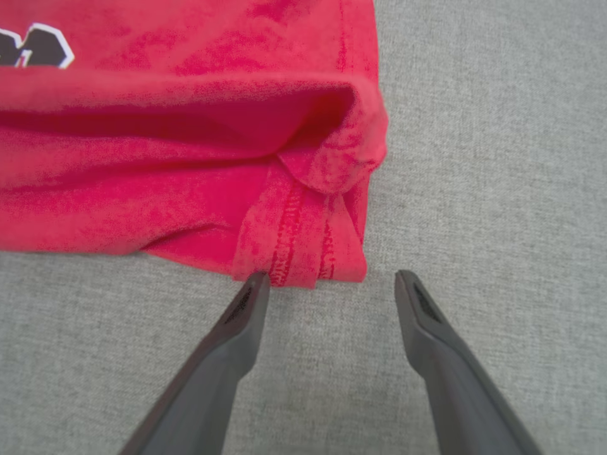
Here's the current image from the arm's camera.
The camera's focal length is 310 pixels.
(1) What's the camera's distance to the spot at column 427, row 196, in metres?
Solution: 0.13 m
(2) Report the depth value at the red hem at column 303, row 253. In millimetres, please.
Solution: 108 mm
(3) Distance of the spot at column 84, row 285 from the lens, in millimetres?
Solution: 120 mm
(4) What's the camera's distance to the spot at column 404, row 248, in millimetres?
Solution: 119 mm
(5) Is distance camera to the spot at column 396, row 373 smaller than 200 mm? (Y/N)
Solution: Y
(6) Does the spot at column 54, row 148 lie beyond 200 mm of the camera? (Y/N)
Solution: N
